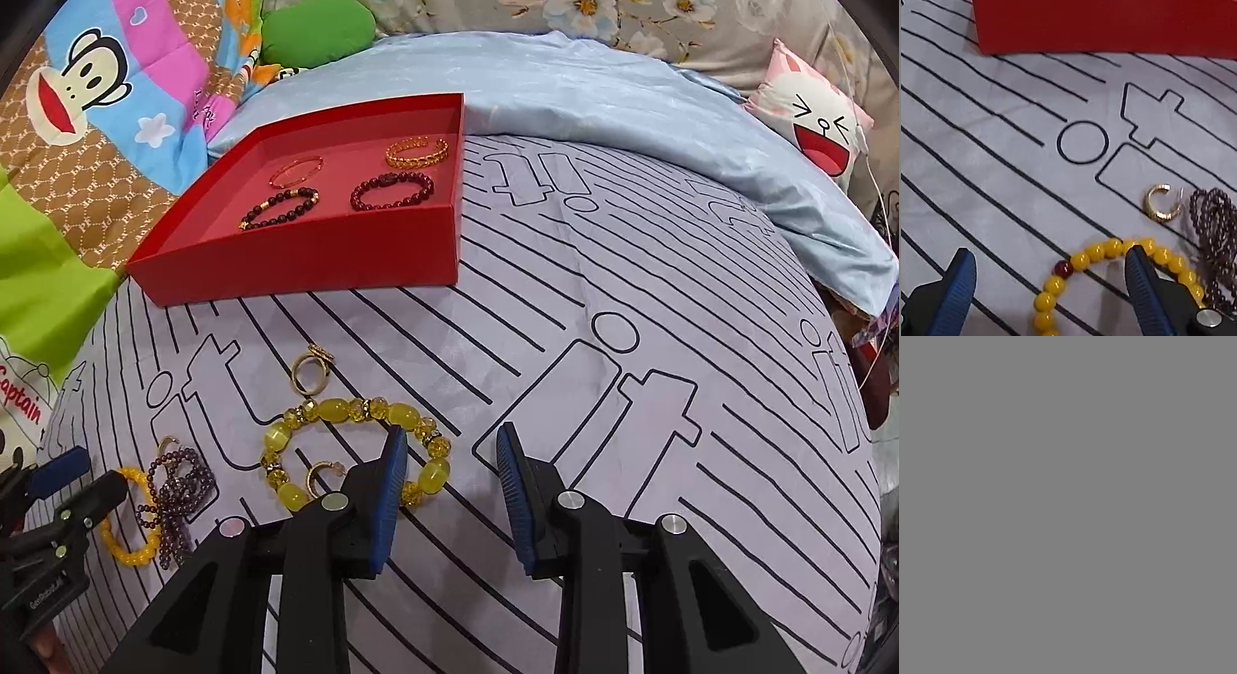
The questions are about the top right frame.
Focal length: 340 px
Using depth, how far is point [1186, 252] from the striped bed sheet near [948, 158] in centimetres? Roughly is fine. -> 12 centimeters
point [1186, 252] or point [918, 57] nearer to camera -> Point [1186, 252]
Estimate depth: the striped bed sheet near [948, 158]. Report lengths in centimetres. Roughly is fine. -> 15 centimeters
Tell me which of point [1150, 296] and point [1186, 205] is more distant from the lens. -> Point [1186, 205]
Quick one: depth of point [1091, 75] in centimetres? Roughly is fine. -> 19 centimeters
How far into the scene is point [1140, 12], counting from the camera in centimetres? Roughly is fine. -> 18 centimeters
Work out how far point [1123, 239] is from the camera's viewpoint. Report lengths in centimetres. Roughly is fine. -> 14 centimeters
